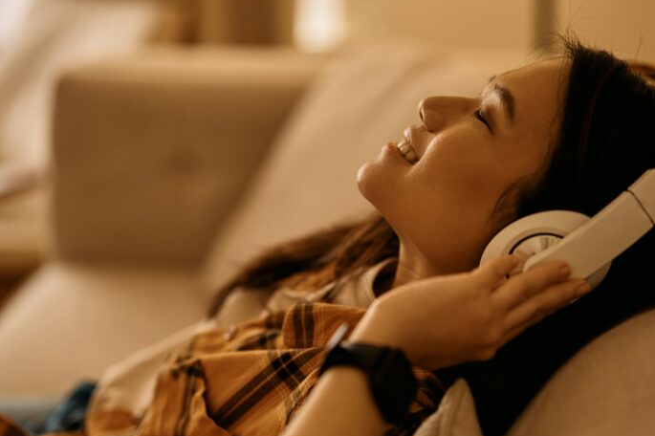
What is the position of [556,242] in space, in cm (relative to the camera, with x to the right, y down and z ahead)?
(19, 2, 86)

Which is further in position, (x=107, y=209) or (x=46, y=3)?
(x=46, y=3)

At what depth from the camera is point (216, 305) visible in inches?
51.9

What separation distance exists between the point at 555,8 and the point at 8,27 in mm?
1858

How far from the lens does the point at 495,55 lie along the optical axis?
206 cm

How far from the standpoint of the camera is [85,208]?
6.66 ft

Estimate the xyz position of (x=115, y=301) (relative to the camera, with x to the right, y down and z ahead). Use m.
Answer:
(-0.38, 0.15, 1.87)

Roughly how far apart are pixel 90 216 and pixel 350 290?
1049 mm

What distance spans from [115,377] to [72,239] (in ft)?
2.65

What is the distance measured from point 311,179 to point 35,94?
1429 millimetres

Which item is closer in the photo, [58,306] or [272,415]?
[272,415]

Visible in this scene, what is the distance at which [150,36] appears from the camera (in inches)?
106

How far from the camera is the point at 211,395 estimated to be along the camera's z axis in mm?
1033

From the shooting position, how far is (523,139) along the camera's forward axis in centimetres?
94

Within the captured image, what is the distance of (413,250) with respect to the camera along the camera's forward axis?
1.02 meters

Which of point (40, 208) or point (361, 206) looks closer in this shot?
point (361, 206)

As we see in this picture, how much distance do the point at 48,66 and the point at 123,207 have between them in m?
1.07

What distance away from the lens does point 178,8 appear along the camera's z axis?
2786 millimetres

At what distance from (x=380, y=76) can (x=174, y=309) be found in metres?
0.54

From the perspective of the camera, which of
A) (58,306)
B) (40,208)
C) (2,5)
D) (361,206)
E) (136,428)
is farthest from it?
(2,5)

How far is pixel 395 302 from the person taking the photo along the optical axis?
0.79 metres

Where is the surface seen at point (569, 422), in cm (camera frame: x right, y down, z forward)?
(17, 14, 72)

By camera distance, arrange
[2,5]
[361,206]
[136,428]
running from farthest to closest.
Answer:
[2,5] > [361,206] > [136,428]
